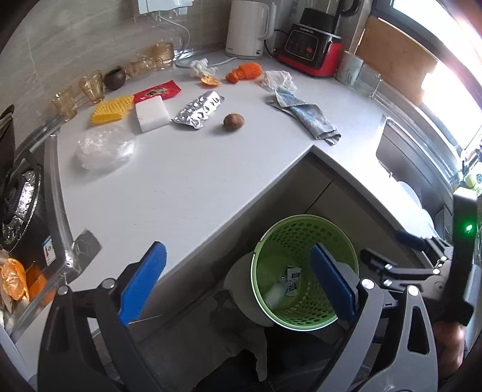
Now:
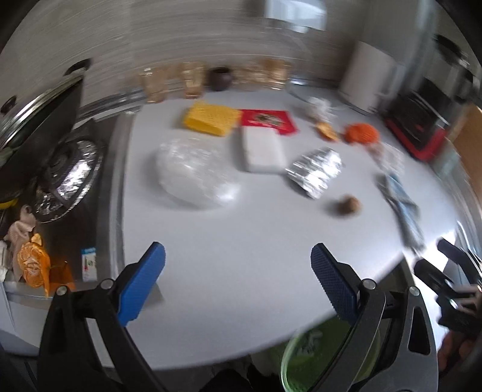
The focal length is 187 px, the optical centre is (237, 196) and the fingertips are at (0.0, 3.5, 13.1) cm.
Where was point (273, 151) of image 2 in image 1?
[159, 110]
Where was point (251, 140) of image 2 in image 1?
[139, 110]
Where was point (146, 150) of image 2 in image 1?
[70, 153]
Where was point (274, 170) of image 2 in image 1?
[164, 123]
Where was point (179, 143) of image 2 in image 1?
[90, 134]
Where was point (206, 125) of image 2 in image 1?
[108, 115]
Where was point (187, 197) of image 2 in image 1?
[102, 165]
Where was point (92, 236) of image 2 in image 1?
[46, 230]
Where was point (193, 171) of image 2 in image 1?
[101, 146]
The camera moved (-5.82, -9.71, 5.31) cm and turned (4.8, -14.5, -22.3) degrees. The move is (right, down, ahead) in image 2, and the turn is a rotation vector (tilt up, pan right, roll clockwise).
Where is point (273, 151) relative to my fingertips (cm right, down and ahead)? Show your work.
Same point in image 1: (159, 110)
Lens distortion: too large to triangulate
Depth by eye ≈ 29.5 cm
Right of the camera ≈ 5.9 cm
Down from the camera ≈ -7.5 cm
Offset = (right, down, depth) - fingertips = (5.9, -7.5, 29.5) - (0.0, 3.5, 13.1) = (5.9, -11.0, 16.4) cm
Between the fingers? no
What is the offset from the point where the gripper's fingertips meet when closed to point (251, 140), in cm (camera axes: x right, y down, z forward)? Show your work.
Same point in image 1: (139, 110)
Lens distortion: too large to triangulate
Depth by eye ≈ 30.4 cm
Right of the camera ≈ 2.3 cm
Down from the camera ≈ -9.5 cm
Offset = (right, down, depth) - fingertips = (2.3, -9.5, 30.4) - (0.0, 3.5, 13.1) = (2.3, -13.0, 17.3) cm
Between the fingers? no
